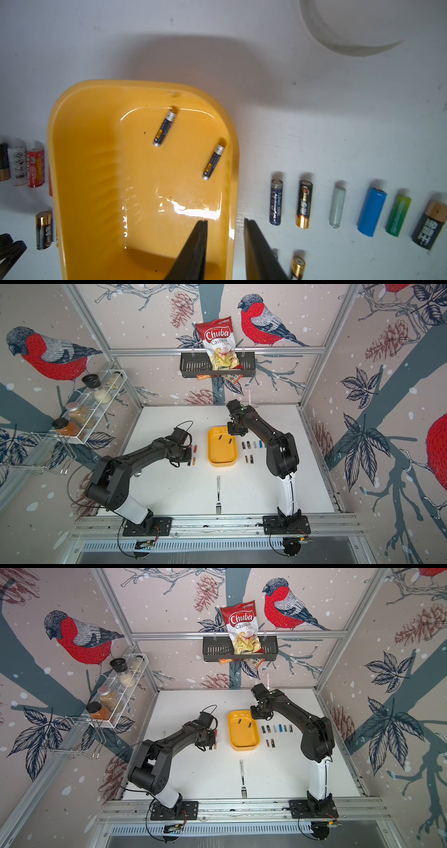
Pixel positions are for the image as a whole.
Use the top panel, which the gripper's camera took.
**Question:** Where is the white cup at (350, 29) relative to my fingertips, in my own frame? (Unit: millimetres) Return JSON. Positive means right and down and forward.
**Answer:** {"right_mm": 126, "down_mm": -109, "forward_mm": 123}

